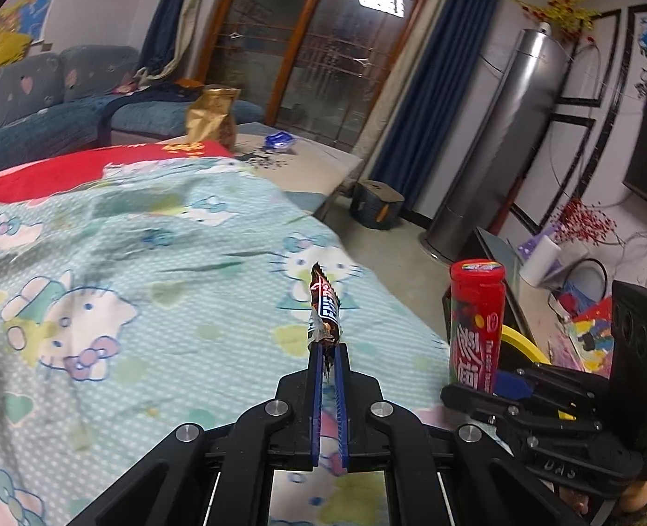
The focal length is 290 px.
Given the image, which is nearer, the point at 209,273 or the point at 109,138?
the point at 209,273

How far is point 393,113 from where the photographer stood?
1.735 meters

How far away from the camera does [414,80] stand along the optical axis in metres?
1.566

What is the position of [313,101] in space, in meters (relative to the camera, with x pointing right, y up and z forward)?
(-0.089, 1.357, 2.130)

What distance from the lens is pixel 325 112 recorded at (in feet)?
7.083

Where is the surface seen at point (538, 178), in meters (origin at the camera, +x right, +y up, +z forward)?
(1.343, 0.559, 1.365)

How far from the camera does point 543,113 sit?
1234 mm

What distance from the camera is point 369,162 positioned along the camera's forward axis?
194.6 centimetres

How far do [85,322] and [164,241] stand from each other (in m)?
0.100

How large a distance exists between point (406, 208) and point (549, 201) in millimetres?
1071

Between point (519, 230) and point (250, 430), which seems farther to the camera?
point (519, 230)

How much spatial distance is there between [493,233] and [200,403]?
203.5 centimetres

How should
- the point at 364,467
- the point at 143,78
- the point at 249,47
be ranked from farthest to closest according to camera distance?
the point at 249,47 > the point at 143,78 > the point at 364,467

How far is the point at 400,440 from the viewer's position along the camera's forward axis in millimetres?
62

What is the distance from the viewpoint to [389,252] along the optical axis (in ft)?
5.448

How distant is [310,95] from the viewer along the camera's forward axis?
210.9 centimetres

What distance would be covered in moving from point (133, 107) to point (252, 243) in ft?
5.994

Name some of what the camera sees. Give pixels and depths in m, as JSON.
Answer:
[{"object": "gold bag", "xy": [212, 116], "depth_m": 0.805}, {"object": "tube", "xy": [476, 323], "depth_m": 0.142}, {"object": "Hello Kitty cloth", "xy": [144, 279], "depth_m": 0.196}, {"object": "dark box", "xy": [377, 204], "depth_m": 1.740}, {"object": "blue wrapper", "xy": [279, 140], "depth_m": 1.145}]
